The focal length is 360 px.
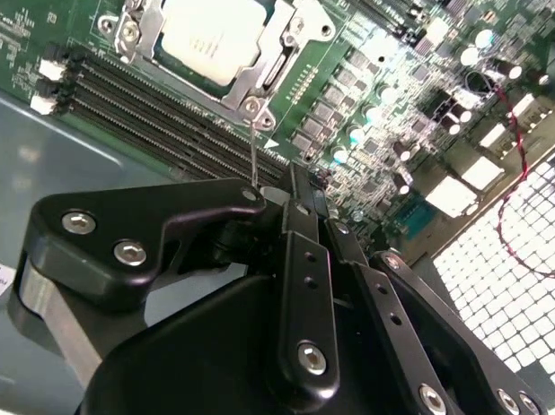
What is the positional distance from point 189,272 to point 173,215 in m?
0.022

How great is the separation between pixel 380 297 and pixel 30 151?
19.0 centimetres

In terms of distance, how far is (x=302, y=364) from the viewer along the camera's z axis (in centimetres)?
6.1

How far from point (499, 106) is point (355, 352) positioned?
172 millimetres

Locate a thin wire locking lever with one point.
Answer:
(252, 150)

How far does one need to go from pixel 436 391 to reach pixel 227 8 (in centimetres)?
16.9

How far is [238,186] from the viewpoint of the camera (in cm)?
11.1

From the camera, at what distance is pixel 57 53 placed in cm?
16.7

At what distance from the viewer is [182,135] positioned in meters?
0.204

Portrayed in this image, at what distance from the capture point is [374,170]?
0.215 metres

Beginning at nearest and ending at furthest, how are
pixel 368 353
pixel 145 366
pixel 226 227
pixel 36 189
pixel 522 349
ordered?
pixel 145 366 → pixel 368 353 → pixel 226 227 → pixel 522 349 → pixel 36 189

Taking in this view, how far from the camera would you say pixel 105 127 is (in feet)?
0.664

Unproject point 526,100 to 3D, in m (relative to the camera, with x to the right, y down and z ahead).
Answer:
(0.124, -0.053, 0.175)

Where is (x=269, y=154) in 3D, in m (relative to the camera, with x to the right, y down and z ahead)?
(-0.005, -0.031, 0.210)

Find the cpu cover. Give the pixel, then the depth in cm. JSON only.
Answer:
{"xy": [267, 72], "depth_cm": 18.1}

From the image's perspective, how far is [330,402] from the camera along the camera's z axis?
0.212 feet

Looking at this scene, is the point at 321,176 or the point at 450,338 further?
the point at 321,176

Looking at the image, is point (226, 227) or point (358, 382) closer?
point (358, 382)

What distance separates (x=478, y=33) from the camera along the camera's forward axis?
16.7 cm
